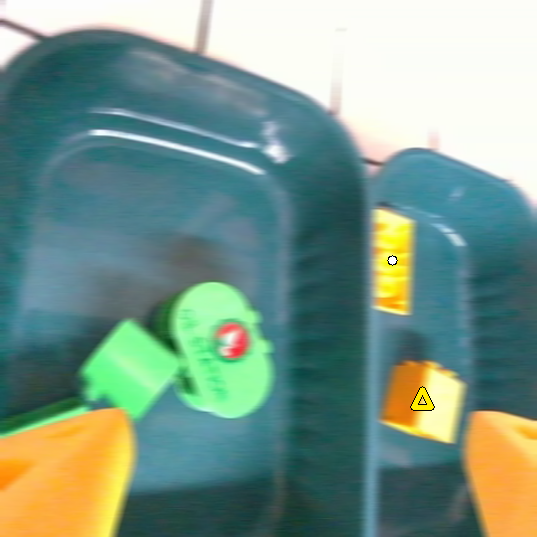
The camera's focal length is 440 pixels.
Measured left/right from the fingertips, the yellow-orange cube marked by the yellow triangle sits 0.077 meters to the right.
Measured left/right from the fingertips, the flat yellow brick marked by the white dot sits 0.061 meters to the right.
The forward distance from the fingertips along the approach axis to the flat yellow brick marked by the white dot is 0.189 meters.
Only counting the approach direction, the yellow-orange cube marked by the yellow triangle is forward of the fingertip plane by 0.136 meters.
